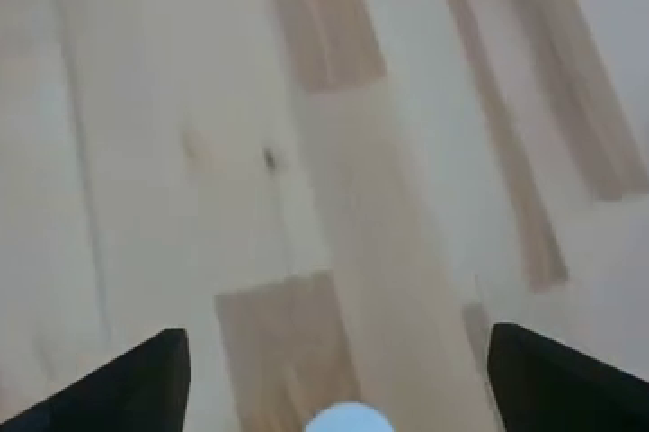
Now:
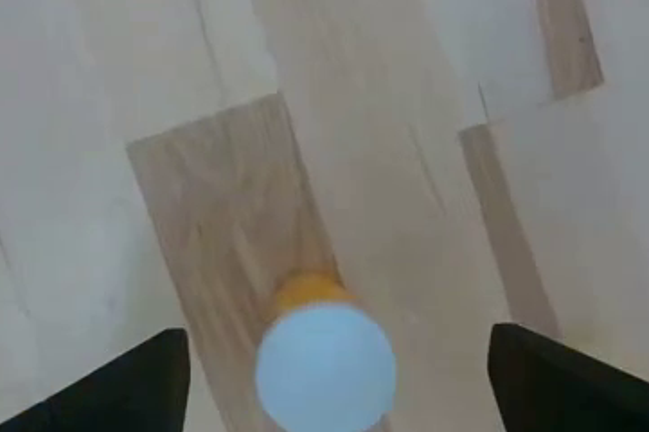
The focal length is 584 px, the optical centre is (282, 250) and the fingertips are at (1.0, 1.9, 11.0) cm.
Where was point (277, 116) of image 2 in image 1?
[327, 286]
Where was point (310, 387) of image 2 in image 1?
out of view
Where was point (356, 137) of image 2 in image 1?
[383, 306]
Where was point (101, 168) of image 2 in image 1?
[194, 311]
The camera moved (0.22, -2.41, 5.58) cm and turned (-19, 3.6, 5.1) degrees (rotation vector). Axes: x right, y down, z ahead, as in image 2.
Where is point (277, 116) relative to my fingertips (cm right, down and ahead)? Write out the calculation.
In image 1: (327, 286)
Lens distortion: small
Without the rotation = (327, 286) rotated by (19, -3.6, -5.1) degrees = (285, 86)
Shift in y = 86 - 116 = -30 px
Pixels from centre = 86 - 250 = -164 px
Depth = (focal length * move down - pixels from centre * move ahead) / shift = (584 * (-2.41) - (-164) * 5.58) / (-30) = (-1407.44 - (-915.12)) / (-30) = -492.32 / (-30) = 16.4 cm
Right of the camera = (x - centre x) * depth / focal length = (277 - 282) * 16.4 / 584 = -0.1 cm
Down from the camera = (y - centre y) * depth / focal length = (116 - 250) * 16.4 / 584 = -3.8 cm
Offset = (right, down, depth) - fingertips = (-0.1, -3.8, 16.4) - (1.0, 1.9, 11.0) = (-1.1, -5.7, 5.4) cm
Is that point where the fingertips would close? no
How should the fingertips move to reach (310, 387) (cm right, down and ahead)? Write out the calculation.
In image 1: out of view, so can't triangulate
Depth: about 11.5 cm
Right of the camera = (x - centre x) * depth / focal length = (310 - 282) * 11.5 / 584 = 0.6 cm
Down from the camera = (y - centre y) * depth / focal length = (387 - 250) * 11.5 / 584 = 2.7 cm
Offset = (right, down, depth) - fingertips = (0.6, 2.7, 11.5) - (1.0, 1.9, 11.0) = (-0.4, 0.8, 0.5) cm
Is that point where the fingertips would close? yes
